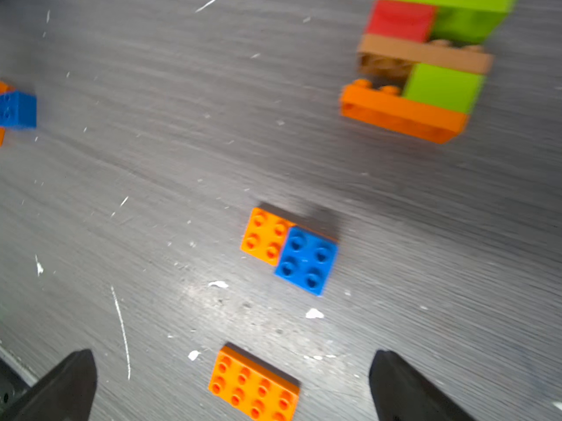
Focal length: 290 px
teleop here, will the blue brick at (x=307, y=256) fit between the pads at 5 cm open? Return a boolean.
True
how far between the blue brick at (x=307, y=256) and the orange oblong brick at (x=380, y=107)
Close to 9 cm.
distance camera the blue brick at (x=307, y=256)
Approximately 18 cm.
